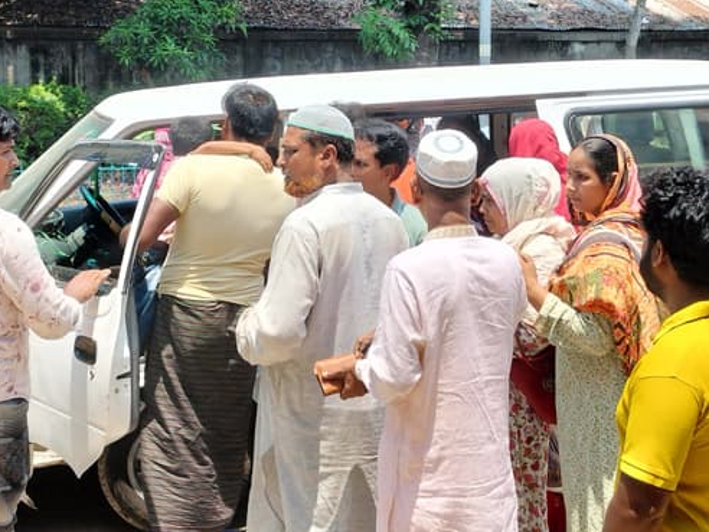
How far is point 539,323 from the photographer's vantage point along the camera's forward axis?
3.91 meters

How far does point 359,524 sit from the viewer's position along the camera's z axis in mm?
4028

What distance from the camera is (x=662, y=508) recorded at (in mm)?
2627

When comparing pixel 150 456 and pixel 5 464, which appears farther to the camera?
pixel 150 456

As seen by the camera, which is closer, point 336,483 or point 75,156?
point 336,483

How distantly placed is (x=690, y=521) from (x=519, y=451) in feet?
6.01

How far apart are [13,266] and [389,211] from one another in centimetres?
115

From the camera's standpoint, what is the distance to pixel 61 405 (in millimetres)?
5348

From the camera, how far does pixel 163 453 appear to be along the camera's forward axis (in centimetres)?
512

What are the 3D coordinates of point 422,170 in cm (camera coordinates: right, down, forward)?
(18, -26, 357)

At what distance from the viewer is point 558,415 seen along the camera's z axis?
4.23 m

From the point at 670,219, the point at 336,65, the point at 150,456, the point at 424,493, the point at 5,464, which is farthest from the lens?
the point at 336,65

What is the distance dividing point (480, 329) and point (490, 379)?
0.14 metres

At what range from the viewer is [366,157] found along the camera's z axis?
421 centimetres

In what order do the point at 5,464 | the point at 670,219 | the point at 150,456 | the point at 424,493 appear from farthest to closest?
1. the point at 150,456
2. the point at 5,464
3. the point at 424,493
4. the point at 670,219

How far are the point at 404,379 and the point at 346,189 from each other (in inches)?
35.2

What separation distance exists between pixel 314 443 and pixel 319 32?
21183mm

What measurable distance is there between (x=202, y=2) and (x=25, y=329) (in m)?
16.1

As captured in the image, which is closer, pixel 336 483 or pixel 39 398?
pixel 336 483

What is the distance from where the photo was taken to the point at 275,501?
4361 mm

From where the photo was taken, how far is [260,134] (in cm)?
507

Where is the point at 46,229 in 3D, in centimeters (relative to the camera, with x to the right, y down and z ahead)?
(-144, -17, 630)

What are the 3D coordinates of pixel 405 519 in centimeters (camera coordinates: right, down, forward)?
(14, 68, 354)
